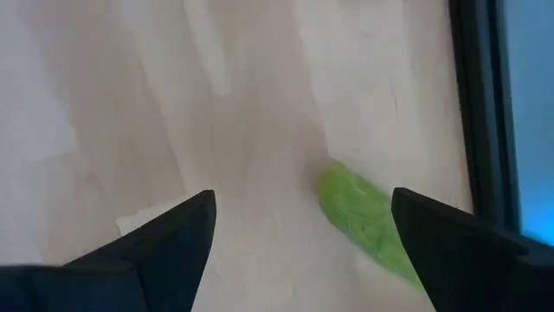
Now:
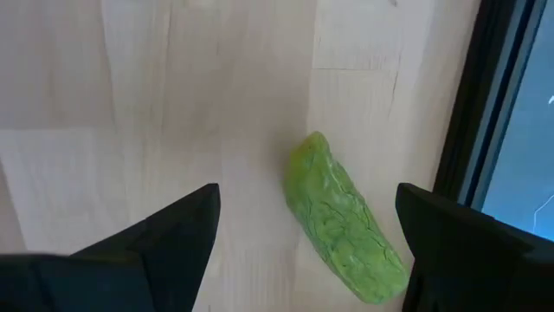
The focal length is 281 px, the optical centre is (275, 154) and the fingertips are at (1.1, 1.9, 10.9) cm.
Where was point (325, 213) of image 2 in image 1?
[360, 221]
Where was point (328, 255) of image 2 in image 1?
[376, 254]
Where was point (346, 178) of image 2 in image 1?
[372, 189]
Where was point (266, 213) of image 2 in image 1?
[315, 231]
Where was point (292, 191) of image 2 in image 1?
[329, 209]
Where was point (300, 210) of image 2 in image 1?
[341, 223]
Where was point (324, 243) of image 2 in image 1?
[369, 246]
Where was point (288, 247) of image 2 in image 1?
[344, 255]
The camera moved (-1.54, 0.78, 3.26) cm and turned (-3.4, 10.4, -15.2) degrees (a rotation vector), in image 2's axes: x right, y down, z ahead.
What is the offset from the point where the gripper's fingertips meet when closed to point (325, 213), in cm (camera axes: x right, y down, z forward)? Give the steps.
Same point in image 1: (360, 221)
Lens distortion: small
Without the rotation = (360, 221) rotated by (3.4, -10.4, 15.2) degrees = (289, 214)
Parallax in x = 289 − 325 = -36 px
Pixels from centre = 289 − 275 = 14 px
Depth = (focal length × move right − pixels from centre × move ahead) ÷ parallax = (281 × (-1.54) − 14 × 3.26) ÷ (-36) = (-432.74 − 45.64) ÷ (-36) = -478.38 ÷ (-36) = 13.3 cm
Right of the camera = (x − centre x) × depth ÷ focal length = (325 − 275) × 13.3 ÷ 281 = 2.4 cm
Down from the camera = (y − centre y) × depth ÷ focal length = (213 − 154) × 13.3 ÷ 281 = 2.8 cm
From the fingertips = (right, down, depth) − fingertips = (2.4, 2.8, 13.3) − (1.1, 1.9, 10.9) = (1.3, 0.9, 2.4) cm
Is that point where the fingertips would close? no
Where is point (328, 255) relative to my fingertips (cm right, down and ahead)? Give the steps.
Same point in image 1: (376, 254)
Lens distortion: small
Without the rotation = (376, 254) rotated by (3.4, -10.4, 15.2) degrees = (295, 247)
Parallax in x = 295 − 328 = -33 px
Pixels from centre = 295 − 275 = 20 px
Depth = (focal length × move right − pixels from centre × move ahead) ÷ parallax = (281 × (-1.54) − 20 × 3.26) ÷ (-33) = (-432.74 − 65.2) ÷ (-33) = -497.94 ÷ (-33) = 15.1 cm
Right of the camera = (x − centre x) × depth ÷ focal length = (328 − 275) × 15.1 ÷ 281 = 2.8 cm
Down from the camera = (y − centre y) × depth ÷ focal length = (255 − 154) × 15.1 ÷ 281 = 5.4 cm
From the fingertips = (right, down, depth) − fingertips = (2.8, 5.4, 15.1) − (1.1, 1.9, 10.9) = (1.7, 3.5, 4.2) cm
Is that point where the fingertips would close? no
